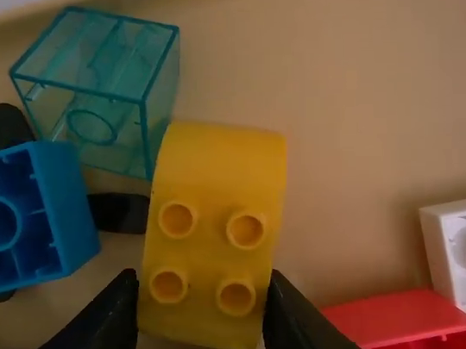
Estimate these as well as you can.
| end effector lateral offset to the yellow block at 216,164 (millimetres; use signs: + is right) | +4 |
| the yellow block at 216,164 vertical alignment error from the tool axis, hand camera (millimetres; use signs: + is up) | +37 |
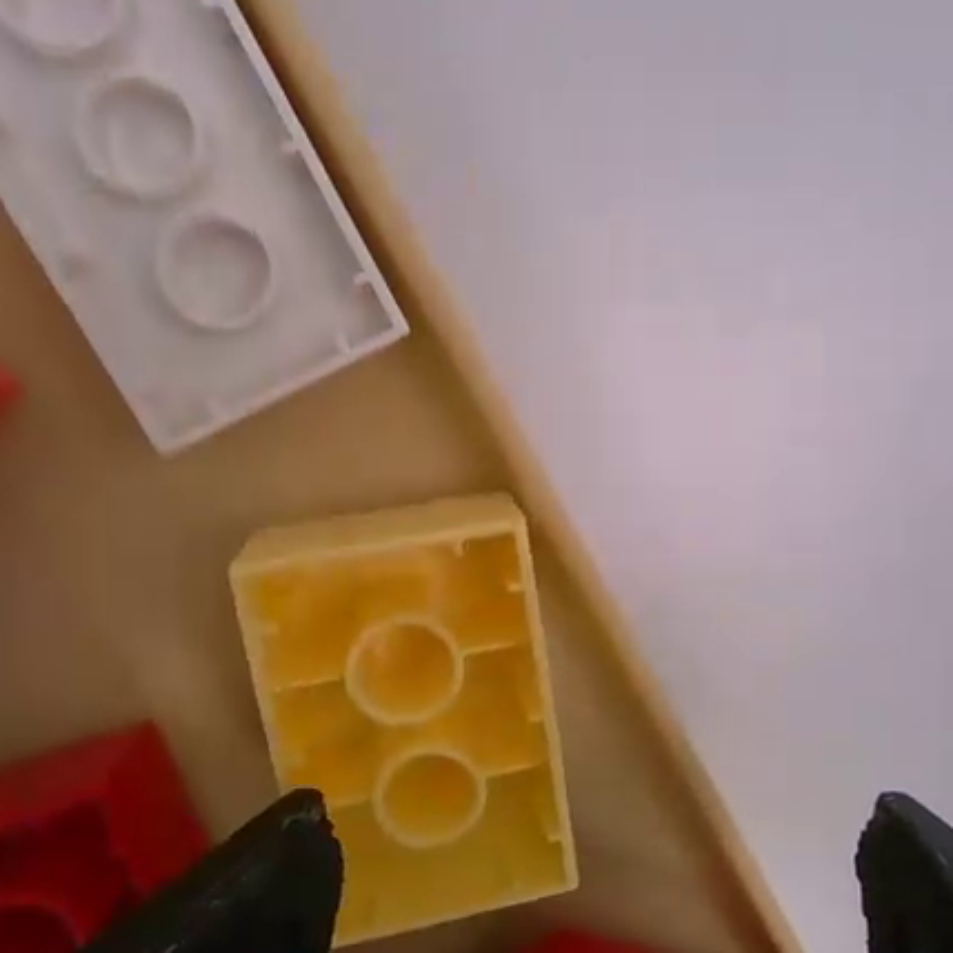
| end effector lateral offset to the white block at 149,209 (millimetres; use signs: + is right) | -50 |
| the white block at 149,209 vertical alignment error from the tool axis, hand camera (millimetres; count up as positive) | +62 |
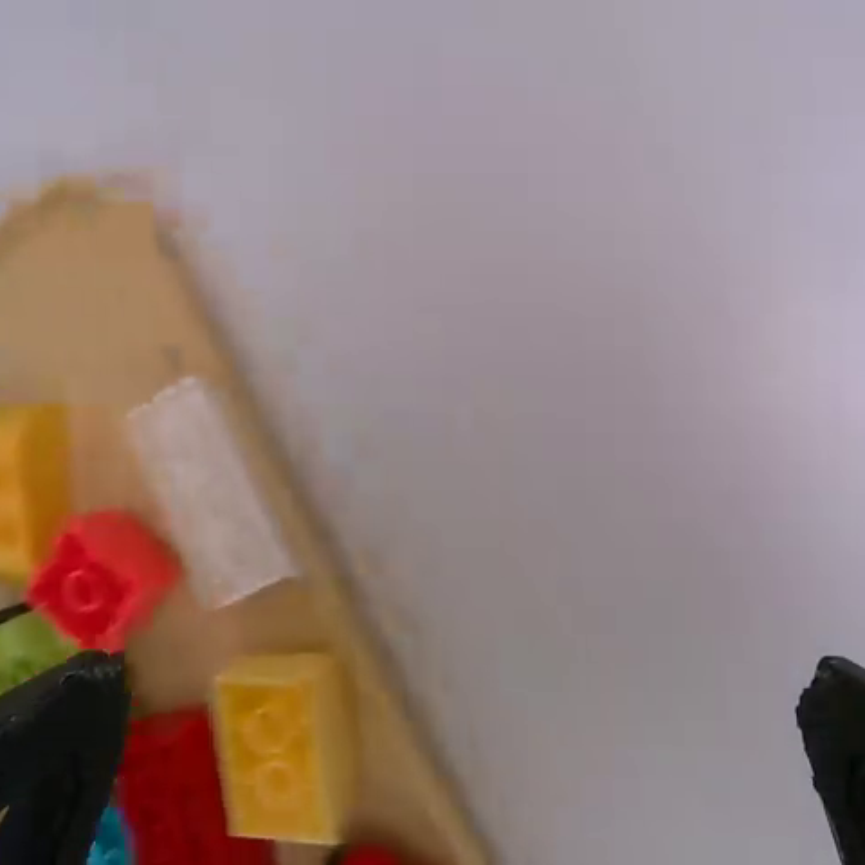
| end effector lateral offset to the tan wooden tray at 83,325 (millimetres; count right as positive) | -121 |
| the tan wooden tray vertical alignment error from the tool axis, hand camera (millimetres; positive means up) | +7 |
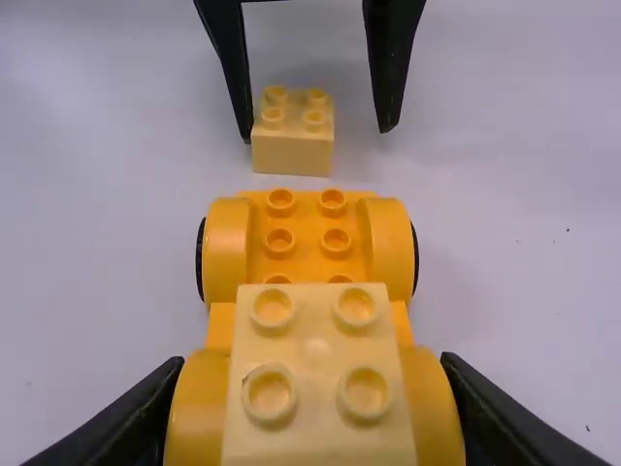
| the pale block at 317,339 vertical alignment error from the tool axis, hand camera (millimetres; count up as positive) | +24 |
